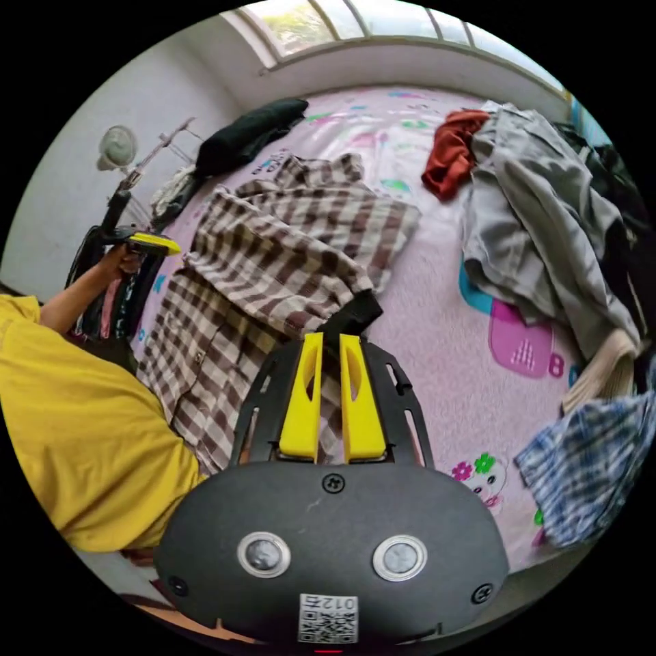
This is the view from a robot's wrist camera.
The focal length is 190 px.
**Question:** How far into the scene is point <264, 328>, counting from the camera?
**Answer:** It's roughly 30.6 centimetres from the lens.

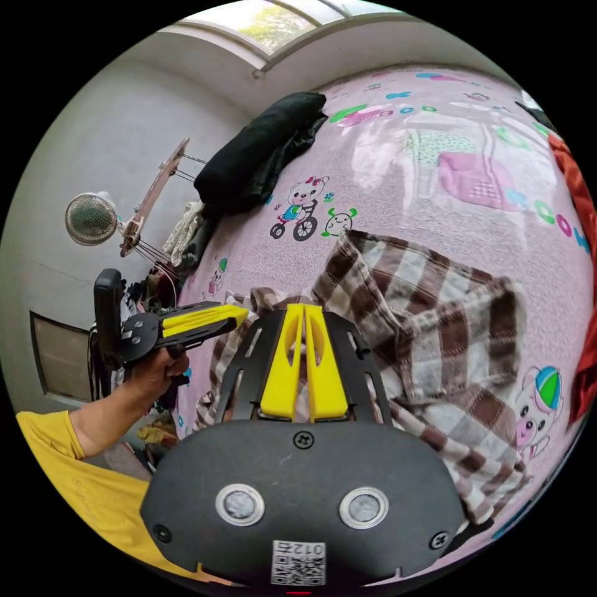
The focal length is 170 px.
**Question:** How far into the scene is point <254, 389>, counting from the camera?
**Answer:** It's roughly 6.3 centimetres from the lens.

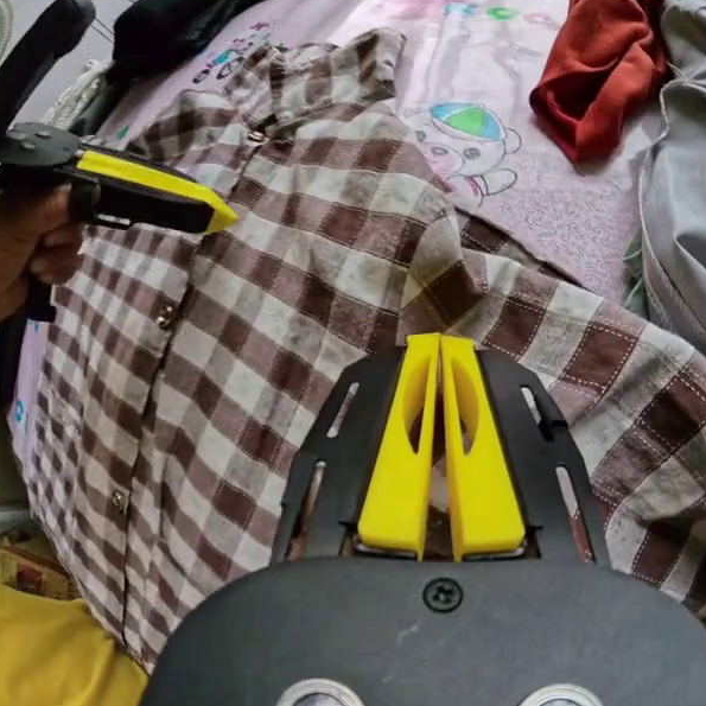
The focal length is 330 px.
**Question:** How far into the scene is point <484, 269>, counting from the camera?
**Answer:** It's roughly 17.7 centimetres from the lens.

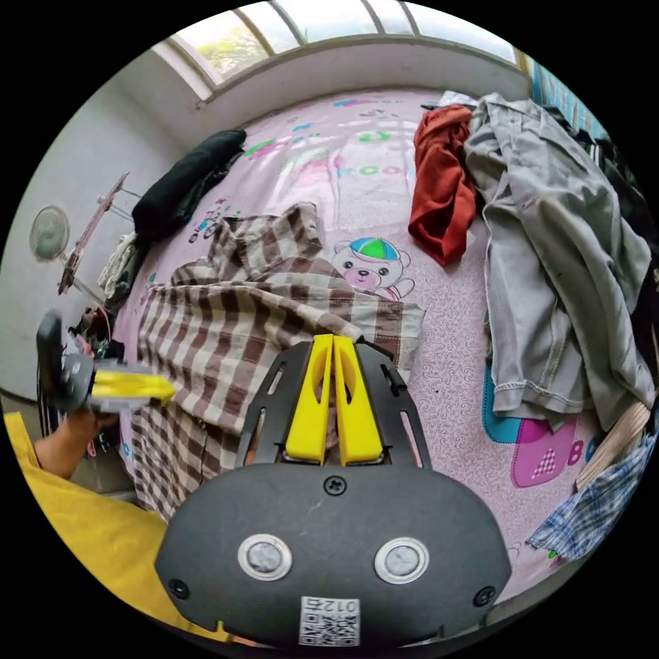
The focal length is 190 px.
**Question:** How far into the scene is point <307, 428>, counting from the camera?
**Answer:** It's roughly 6.5 centimetres from the lens.

